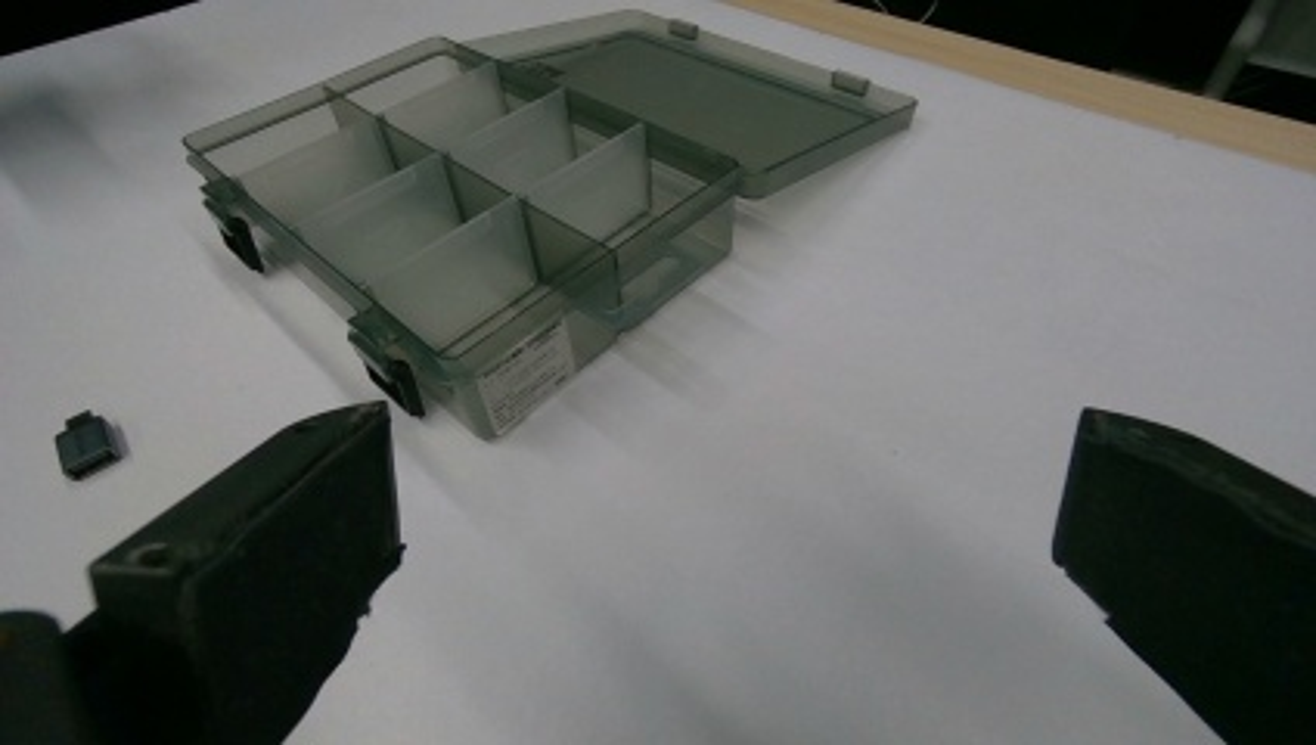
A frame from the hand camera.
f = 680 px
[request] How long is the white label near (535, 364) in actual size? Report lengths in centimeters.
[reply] 3 cm.
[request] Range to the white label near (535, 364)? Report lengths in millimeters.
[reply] 213 mm.
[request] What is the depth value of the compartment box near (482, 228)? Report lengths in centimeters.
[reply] 23 cm.
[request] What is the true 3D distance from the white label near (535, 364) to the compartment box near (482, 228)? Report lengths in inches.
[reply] 2 in.
